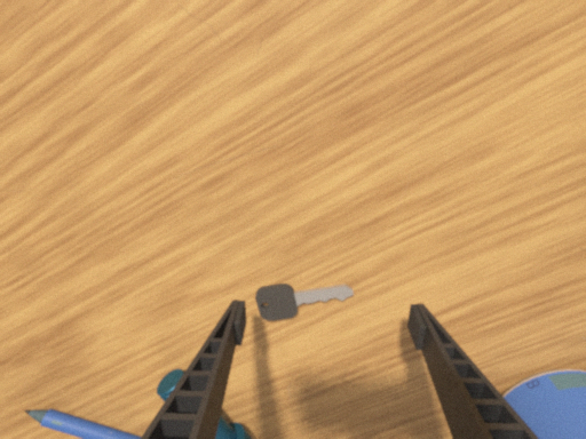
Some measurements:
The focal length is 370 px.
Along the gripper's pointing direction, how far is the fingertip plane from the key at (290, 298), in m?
0.020 meters
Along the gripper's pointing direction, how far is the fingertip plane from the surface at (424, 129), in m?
0.022 meters
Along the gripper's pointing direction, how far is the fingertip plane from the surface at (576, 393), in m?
0.007 meters
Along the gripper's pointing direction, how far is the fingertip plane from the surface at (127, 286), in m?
0.023 meters
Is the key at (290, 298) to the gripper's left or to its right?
Left
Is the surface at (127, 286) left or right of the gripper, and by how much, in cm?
Left by 9.5 centimeters
